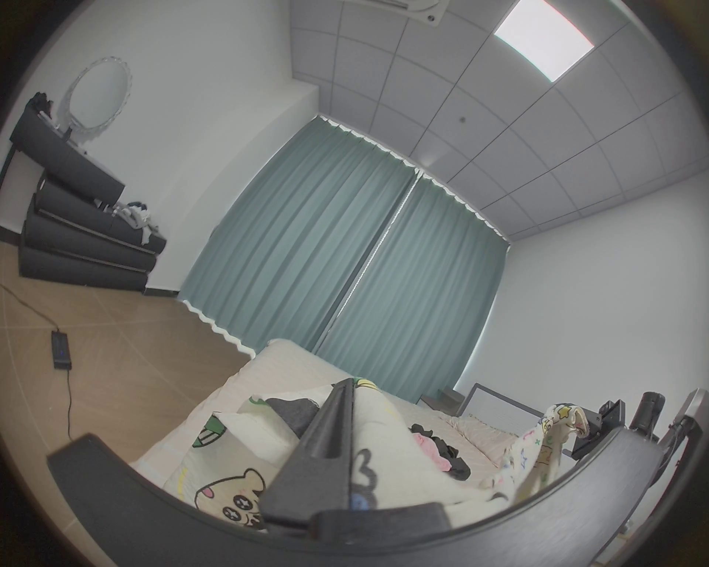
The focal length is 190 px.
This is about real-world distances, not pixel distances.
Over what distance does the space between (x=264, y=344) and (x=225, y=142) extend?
6.657 ft

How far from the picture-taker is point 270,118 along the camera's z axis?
1455 mm

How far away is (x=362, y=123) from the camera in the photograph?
193.3 centimetres

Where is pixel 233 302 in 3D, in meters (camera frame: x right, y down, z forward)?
(-1.218, 0.193, 1.740)

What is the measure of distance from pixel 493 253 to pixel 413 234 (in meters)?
1.247

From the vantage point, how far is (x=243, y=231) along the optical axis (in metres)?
1.787

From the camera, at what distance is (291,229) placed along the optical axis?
73.77 inches

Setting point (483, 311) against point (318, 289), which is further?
point (483, 311)

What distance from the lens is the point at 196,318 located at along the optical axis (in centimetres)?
158.3

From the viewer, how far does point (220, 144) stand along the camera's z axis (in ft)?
4.384

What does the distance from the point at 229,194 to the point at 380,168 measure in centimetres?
171.8

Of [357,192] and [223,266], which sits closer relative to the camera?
[223,266]

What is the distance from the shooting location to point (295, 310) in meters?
1.818

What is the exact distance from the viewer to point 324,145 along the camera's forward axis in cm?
200.4

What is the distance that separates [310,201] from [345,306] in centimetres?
117.0

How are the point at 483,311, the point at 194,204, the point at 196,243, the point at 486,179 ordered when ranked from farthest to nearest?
the point at 483,311 > the point at 486,179 > the point at 196,243 > the point at 194,204

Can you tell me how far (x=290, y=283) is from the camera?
1837mm

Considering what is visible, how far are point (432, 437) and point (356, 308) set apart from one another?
1302 mm

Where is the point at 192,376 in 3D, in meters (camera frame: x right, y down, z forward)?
(-0.998, 0.580, 0.892)

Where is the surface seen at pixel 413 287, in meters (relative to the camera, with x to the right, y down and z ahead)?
(0.641, 0.042, 1.998)

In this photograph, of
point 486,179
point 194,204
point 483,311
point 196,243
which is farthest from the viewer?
point 483,311

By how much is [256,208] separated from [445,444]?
2487 millimetres
